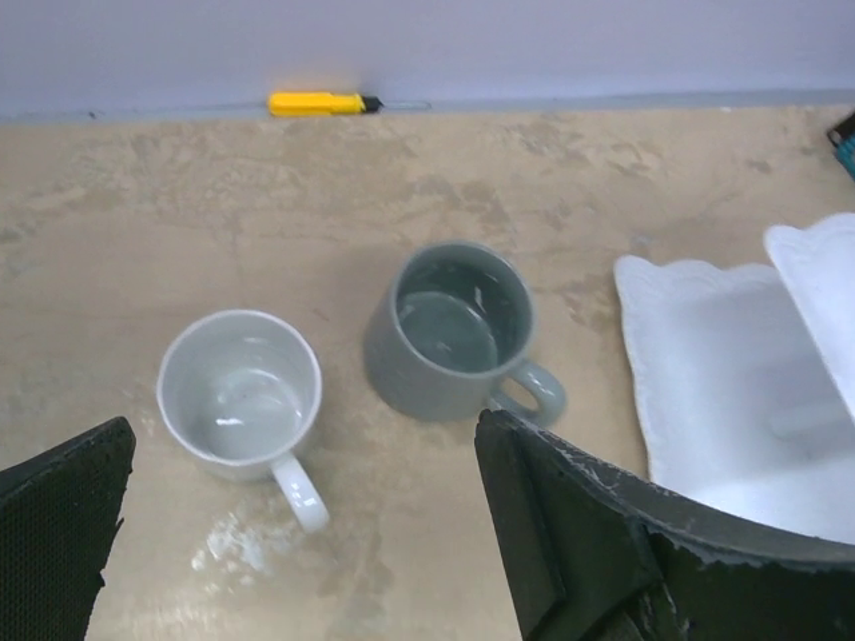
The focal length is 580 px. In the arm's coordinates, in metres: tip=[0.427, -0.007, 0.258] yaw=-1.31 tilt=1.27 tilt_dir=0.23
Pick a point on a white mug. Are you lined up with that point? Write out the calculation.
White mug: at (238, 374)
Going straight down, the gripper lands at: (301, 509)
Gap right in the image ≈ -0.045 m
Gap up in the image ≈ 0.097 m
Image right, in the arm's axes = (cos(yaw), sin(yaw)) = (cos(-1.31), sin(-1.31)) = (0.258, -0.966)
Image up, in the arm's axes = (-sin(yaw), cos(yaw)) = (0.966, 0.258)
Move = gap right × image right + gap up × image up = -0.045 × (0.258, -0.966) + 0.097 × (0.966, 0.258) = (0.082, 0.068) m
Target = tip + move = (0.427, -0.007) + (0.082, 0.068) = (0.509, 0.061) m
Length of the move = √(0.082² + 0.068²) = 0.107 m
Lined up (within 0.02 m)? 0.107 ≥ 0.02, so no
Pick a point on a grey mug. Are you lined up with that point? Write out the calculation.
Grey mug: at (450, 327)
Going straight down, the gripper lands at: (301, 509)
Gap right in the image ≈ 0.106 m
Gap up in the image ≈ 0.138 m
Image right, in the arm's axes = (cos(yaw), sin(yaw)) = (cos(-1.31), sin(-1.31)) = (0.258, -0.966)
Image up, in the arm's axes = (-sin(yaw), cos(yaw)) = (0.966, 0.258)
Move = gap right × image right + gap up × image up = 0.106 × (0.258, -0.966) + 0.138 × (0.966, 0.258) = (0.161, -0.067) m
Target = tip + move = (0.427, -0.007) + (0.161, -0.067) = (0.588, -0.074) m
Length of the move = √(0.161² + (-0.067)²) = 0.174 m
Lined up (within 0.02 m)? 0.174 ≥ 0.02, so no
